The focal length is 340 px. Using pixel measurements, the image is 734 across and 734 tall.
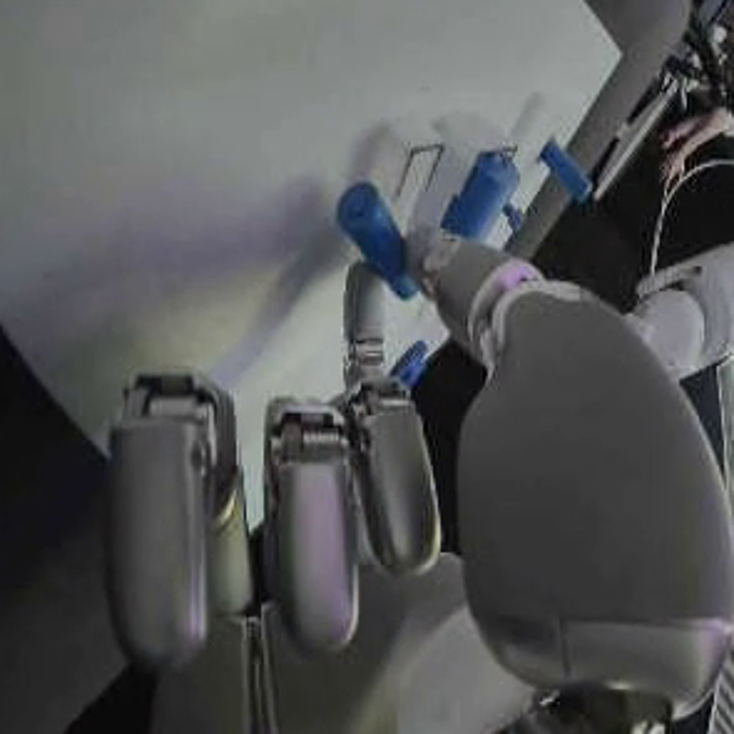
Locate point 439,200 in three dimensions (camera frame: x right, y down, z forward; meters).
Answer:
(0.028, -0.056, 0.129)

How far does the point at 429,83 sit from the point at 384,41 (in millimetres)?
28

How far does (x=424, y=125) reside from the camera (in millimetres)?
111

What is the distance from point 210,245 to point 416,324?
0.22 meters

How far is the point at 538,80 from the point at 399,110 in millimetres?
100

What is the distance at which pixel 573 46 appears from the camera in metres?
0.13

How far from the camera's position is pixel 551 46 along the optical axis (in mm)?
118

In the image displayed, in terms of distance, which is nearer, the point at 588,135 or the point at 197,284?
the point at 197,284

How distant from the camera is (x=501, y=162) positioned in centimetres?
12.5

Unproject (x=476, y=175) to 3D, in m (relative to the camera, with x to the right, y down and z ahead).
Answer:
(0.042, -0.063, 0.121)

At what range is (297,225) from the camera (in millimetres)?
104

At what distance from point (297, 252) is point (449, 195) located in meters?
0.07

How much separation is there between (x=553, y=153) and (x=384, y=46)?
0.18m

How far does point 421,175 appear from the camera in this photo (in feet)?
0.36

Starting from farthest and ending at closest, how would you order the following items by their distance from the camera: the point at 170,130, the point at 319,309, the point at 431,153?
the point at 319,309 → the point at 431,153 → the point at 170,130

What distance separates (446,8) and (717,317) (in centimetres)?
38.0

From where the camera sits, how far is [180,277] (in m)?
0.08

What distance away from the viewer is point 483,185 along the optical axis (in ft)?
0.40

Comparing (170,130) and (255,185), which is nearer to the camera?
(170,130)

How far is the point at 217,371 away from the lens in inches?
4.74

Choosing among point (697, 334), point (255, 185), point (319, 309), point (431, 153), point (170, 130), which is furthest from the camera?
point (697, 334)

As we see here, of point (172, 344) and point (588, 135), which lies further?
point (588, 135)

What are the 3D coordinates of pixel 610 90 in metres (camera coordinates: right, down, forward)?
(0.239, -0.233, 0.235)
